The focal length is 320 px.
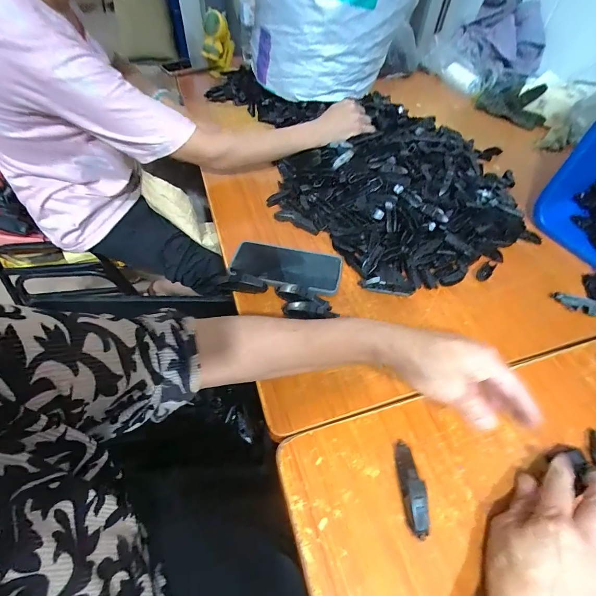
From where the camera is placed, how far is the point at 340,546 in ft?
0.959

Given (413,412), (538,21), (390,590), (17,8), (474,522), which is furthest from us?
(538,21)

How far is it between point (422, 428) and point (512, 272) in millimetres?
323

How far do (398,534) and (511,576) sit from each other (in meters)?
0.087

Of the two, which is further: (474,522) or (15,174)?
(15,174)

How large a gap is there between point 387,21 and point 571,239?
1.894 feet

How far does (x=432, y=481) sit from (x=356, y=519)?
0.086 m

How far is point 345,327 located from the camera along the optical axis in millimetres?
309

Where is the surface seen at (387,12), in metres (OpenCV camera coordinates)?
(0.183, -0.585, 0.667)

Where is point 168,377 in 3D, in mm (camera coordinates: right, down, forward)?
(-117, 72, 293)

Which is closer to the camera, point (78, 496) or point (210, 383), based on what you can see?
point (78, 496)

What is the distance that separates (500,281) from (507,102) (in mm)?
721

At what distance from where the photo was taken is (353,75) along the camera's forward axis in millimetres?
712

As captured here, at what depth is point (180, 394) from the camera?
0.307 m

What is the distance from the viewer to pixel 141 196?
74.5 cm

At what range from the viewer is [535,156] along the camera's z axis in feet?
2.599

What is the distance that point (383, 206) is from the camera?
529 mm

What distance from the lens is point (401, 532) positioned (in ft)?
0.982

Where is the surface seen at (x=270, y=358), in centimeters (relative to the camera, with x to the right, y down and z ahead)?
(-2.7, 6.0, 32.0)

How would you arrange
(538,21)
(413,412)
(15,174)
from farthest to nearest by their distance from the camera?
(538,21), (15,174), (413,412)

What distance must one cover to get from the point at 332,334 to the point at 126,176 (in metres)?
0.617

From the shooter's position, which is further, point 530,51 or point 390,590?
point 530,51

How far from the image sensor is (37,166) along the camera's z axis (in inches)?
24.62
